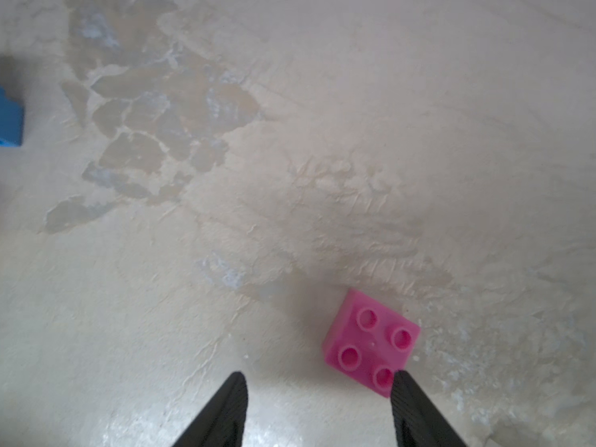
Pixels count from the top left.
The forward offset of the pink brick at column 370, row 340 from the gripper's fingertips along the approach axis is one inch.
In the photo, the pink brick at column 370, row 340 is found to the right of the gripper.
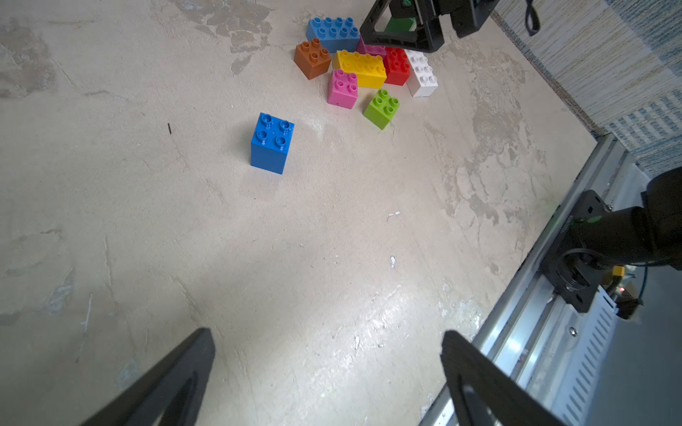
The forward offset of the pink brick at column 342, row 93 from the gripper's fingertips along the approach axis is nine inches.
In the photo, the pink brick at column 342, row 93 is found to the right of the gripper.
